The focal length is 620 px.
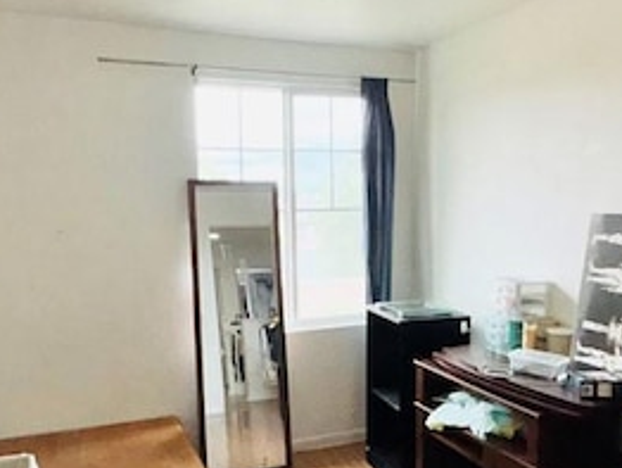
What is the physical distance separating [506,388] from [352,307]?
1514 mm

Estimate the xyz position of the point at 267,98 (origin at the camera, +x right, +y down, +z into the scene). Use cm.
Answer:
(-25, -77, 355)

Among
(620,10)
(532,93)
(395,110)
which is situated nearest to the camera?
(620,10)

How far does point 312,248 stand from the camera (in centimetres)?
370

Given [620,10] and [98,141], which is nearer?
[620,10]

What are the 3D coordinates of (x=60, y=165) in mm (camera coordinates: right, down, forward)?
(-1242, -336, 3083)

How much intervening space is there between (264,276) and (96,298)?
880mm

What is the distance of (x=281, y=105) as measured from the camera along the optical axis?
3.58 meters

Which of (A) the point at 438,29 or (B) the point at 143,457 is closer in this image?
(B) the point at 143,457

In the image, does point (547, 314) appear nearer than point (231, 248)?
Yes

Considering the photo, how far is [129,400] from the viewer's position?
10.6ft

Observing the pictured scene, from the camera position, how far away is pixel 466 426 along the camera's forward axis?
102 inches

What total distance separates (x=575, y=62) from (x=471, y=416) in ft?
5.18

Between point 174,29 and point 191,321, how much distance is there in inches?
60.8

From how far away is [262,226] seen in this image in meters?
3.41

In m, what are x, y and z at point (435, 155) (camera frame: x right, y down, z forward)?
(0.74, -0.46, 3.67)

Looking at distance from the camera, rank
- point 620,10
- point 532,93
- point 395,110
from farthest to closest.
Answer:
point 395,110
point 532,93
point 620,10

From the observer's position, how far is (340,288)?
3.77m

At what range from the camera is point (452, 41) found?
349 centimetres

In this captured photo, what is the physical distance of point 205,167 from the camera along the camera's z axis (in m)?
3.40

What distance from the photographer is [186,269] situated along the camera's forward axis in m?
3.34

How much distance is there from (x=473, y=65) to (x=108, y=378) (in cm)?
254

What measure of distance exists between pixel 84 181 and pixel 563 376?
2398mm
